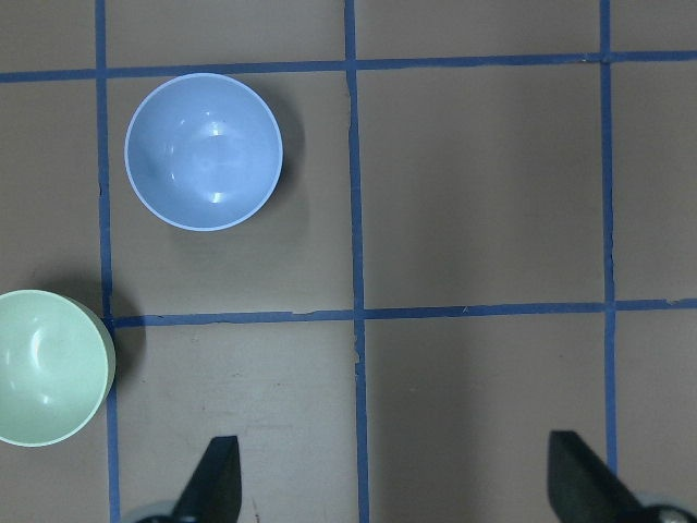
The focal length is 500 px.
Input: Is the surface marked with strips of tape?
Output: Yes, strips of blue tape are laid across the surface.
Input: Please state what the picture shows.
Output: The picture shows a light blue bowl and a pale green bowl on a brownish-grey surface marked with a grid of blue tape, with dark gripper fingers at the bottom edge.
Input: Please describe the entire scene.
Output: The scene is viewed from above and shows a brownish-grey surface divided into rectangles by blue tape. A light blue bowl rests at the upper left, while a pale green bowl lies at the left edge, partly outside the frame. Two dark gripper fingers extend into view from the bottom, and the right side of the surface is otherwise clear.
Input: How far is the blue bowl at (203, 149) away from the green bowl at (43, 368)?
Output: 25.9 cm
Input: how far the spot at (23, 418) from the spot at (134, 75)
Output: 33.6 cm
